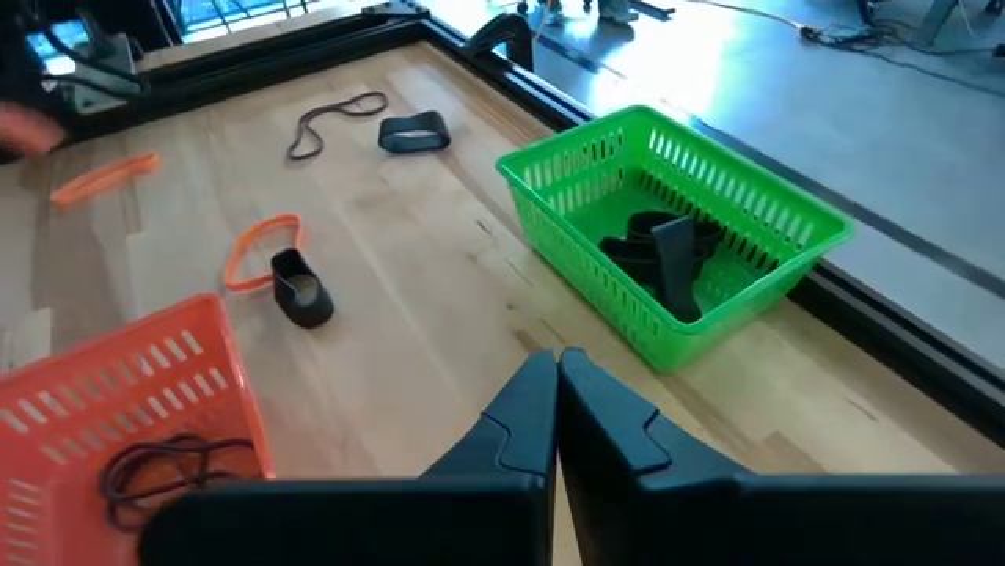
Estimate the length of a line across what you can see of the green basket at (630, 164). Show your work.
Real size ≈ 11.4 cm
Opposite edges: (581, 292), (724, 148)
Apparent size = √((724 − 581)² + (292 − 148)²) = 203 px
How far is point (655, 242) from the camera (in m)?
0.25
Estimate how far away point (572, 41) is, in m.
2.67
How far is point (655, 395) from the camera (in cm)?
24.7
